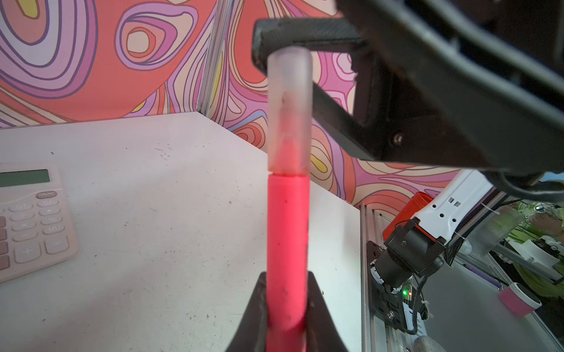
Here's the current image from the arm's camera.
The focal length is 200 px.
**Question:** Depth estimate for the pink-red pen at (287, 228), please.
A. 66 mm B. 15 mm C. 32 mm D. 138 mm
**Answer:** A.

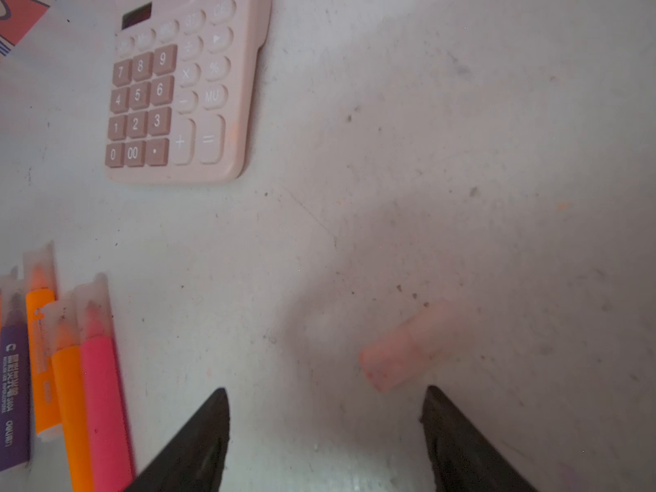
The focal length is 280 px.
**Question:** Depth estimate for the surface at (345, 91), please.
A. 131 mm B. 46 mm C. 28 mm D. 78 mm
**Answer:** A.

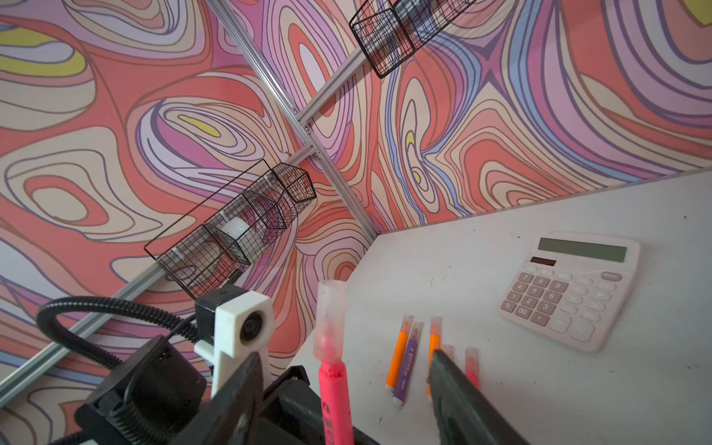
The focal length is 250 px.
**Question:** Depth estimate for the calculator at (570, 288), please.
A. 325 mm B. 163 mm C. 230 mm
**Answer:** A.

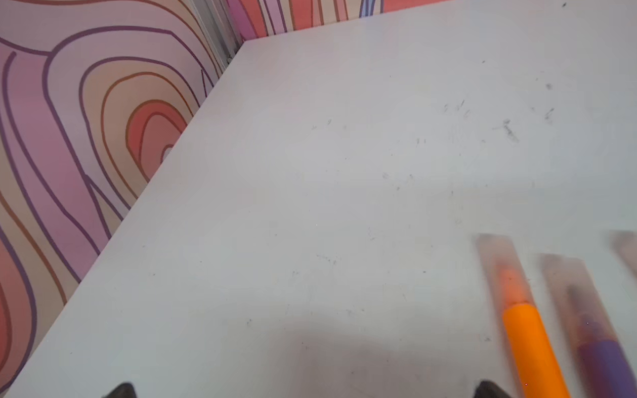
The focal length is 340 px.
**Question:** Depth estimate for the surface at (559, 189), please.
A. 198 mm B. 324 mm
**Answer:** A.

